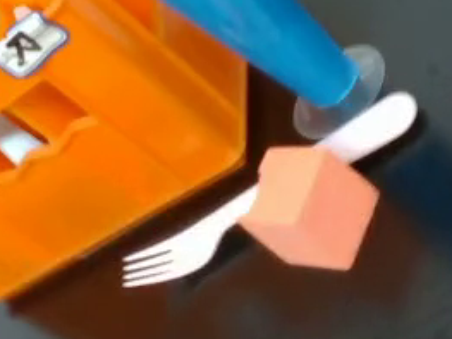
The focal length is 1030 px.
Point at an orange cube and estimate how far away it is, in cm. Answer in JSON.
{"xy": [313, 210], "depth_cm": 31.5}
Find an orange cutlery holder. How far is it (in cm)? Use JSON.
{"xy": [133, 98], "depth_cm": 36.2}
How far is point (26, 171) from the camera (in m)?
0.399
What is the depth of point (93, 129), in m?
0.377
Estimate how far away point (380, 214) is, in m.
0.324
